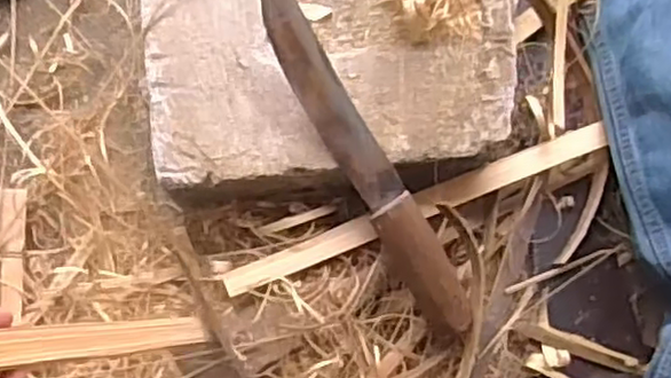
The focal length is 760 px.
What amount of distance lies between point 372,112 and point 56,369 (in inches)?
13.04

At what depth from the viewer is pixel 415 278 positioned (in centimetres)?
59.2

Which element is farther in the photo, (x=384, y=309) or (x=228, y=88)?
(x=384, y=309)

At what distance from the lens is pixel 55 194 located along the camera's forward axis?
2.066 feet

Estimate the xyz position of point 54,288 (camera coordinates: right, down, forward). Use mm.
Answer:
(-232, 82, 621)

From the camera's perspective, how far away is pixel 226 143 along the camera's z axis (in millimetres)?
576

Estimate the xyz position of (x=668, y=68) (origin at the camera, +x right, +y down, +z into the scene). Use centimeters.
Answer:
(25.7, -9.2, 60.1)

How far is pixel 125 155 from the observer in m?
0.660

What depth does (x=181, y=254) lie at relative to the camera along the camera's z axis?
2.096 feet

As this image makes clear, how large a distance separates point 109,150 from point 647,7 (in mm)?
463

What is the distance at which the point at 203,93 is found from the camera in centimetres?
57.9

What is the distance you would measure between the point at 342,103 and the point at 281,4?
83 millimetres

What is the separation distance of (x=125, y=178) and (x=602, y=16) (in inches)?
17.10

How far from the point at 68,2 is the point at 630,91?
0.483 metres

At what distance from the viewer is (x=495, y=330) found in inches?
25.03

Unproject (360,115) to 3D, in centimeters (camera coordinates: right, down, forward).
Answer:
(1.8, -5.4, 57.4)

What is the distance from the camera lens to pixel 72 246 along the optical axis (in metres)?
0.628

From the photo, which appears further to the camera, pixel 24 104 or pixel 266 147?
pixel 24 104

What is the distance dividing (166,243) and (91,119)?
0.416 feet

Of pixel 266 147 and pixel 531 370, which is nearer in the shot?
pixel 266 147

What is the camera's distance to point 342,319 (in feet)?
2.019
